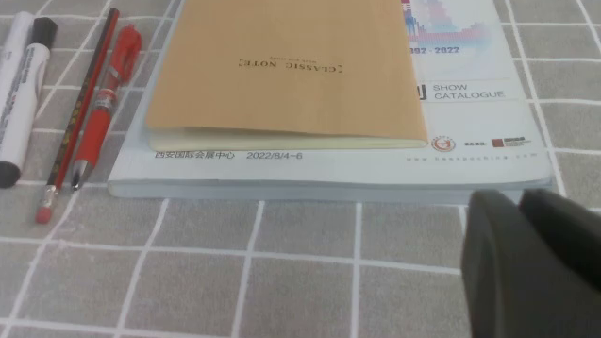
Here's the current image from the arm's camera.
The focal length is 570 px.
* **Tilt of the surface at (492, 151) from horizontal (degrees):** 0
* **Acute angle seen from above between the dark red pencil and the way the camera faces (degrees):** 0
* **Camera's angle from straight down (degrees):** 43
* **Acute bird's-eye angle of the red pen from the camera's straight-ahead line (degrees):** 3
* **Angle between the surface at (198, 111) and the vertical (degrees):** 86
